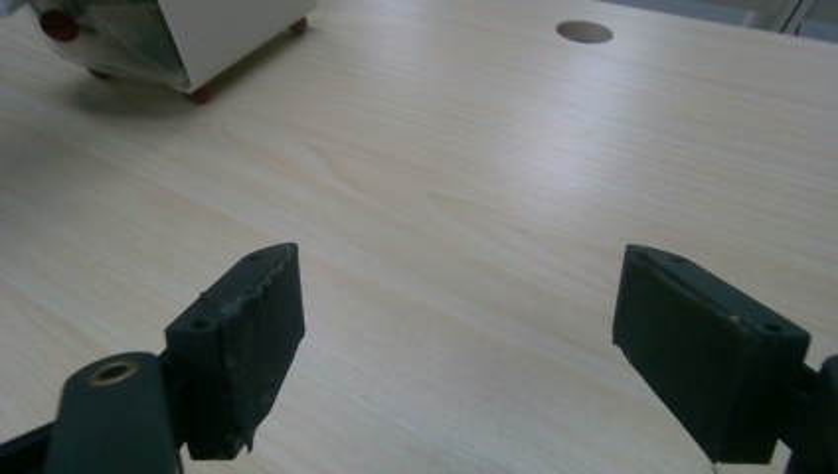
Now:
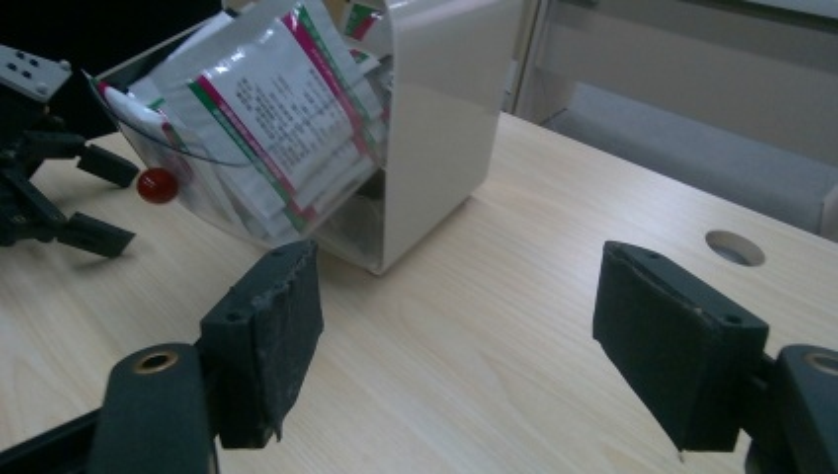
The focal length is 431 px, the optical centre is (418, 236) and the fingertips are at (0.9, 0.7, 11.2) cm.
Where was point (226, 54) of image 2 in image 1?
out of view
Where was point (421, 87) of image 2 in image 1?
out of view
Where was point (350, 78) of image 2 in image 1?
out of view
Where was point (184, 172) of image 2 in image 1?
out of view
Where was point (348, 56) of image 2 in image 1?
out of view
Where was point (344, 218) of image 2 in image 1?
[135, 31]
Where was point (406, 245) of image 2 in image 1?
[223, 65]
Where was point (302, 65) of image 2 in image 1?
out of view
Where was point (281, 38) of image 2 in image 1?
out of view
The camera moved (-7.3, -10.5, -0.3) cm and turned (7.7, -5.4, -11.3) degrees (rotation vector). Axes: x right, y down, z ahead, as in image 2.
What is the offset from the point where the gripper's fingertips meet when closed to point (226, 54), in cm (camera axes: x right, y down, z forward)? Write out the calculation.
Same point in image 1: out of view, so can't triangulate
Depth by eye ~ 16.8 cm
Right of the camera = (x - centre x) * depth / focal length = (226 - 418) * 16.8 / 431 = -7.5 cm
Down from the camera = (y - centre y) * depth / focal length = (54 - 236) * 16.8 / 431 = -7.1 cm
From the fingertips = (right, down, depth) - fingertips = (-7.5, -7.1, 16.8) - (0.9, 0.7, 11.2) = (-8.4, -7.8, 5.6) cm
If I closed now, would that point be between the fingertips? no
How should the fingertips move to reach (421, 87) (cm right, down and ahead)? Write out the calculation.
Same point in image 1: out of view, so can't triangulate
Depth by eye ~ 23.4 cm
Right of the camera = (x - centre x) * depth / focal length = (421 - 418) * 23.4 / 431 = 0.2 cm
Down from the camera = (y - centre y) * depth / focal length = (87 - 236) * 23.4 / 431 = -8.1 cm
From the fingertips = (right, down, depth) - fingertips = (0.2, -8.1, 23.4) - (0.9, 0.7, 11.2) = (-0.7, -8.8, 12.2) cm
If I closed now, would that point be between the fingertips? no
